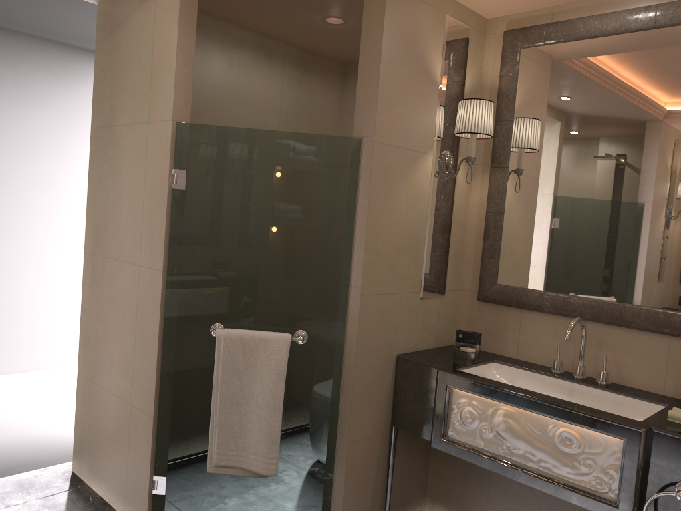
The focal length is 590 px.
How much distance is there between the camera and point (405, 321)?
2709mm

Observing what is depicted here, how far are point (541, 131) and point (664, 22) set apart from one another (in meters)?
0.63

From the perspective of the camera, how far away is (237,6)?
3066 mm

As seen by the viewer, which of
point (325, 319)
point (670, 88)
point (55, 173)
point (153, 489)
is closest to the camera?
point (670, 88)

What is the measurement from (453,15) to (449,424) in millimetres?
1835

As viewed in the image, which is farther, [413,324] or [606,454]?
[413,324]

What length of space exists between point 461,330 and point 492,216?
0.57m

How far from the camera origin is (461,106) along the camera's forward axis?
2658 mm

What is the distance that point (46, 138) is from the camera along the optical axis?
4692 mm

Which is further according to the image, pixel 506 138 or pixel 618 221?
pixel 506 138

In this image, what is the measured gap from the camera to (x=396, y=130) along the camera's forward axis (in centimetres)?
252

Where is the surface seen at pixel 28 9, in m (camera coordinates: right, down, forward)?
(-2.06, -1.62, 3.90)

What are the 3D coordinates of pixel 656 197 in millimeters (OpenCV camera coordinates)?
(1271, -232, 2376)

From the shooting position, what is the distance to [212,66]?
10.8ft

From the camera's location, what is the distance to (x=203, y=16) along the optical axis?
3215mm

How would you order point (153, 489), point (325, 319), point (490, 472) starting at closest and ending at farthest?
point (153, 489), point (490, 472), point (325, 319)

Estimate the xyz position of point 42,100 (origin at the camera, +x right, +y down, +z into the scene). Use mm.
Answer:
(-2342, -1222, 4641)

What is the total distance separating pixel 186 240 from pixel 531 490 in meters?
4.06

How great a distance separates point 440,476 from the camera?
2933 mm

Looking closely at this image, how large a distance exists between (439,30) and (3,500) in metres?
2.97

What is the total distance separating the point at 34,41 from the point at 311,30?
2.53m

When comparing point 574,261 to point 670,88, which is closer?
point 670,88

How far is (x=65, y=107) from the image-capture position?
4.77 meters
